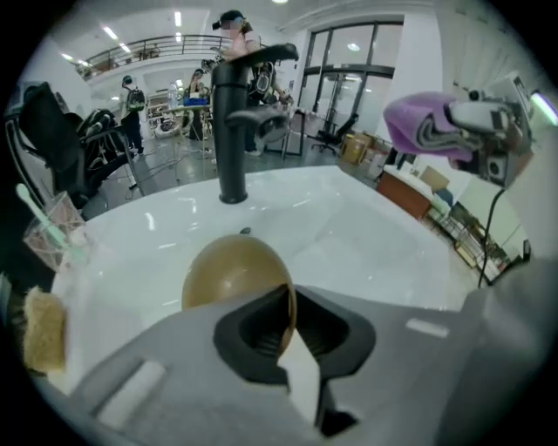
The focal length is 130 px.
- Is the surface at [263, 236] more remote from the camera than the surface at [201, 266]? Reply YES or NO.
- YES
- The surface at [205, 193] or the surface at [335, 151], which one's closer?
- the surface at [205, 193]
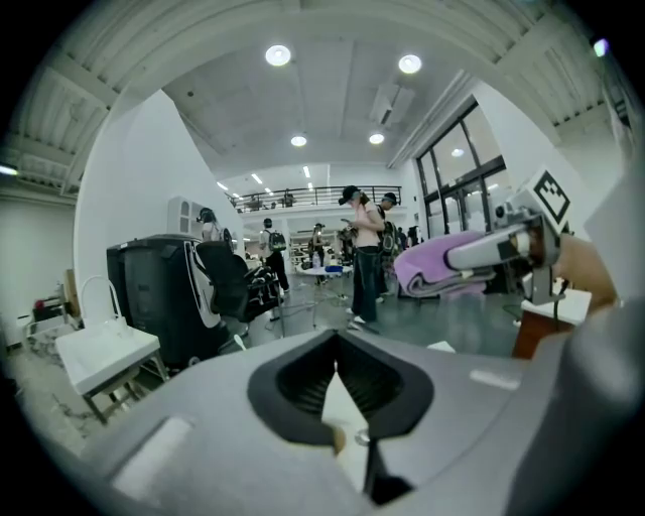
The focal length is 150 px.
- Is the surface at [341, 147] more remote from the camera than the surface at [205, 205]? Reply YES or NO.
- YES
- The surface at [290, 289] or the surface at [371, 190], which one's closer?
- the surface at [290, 289]
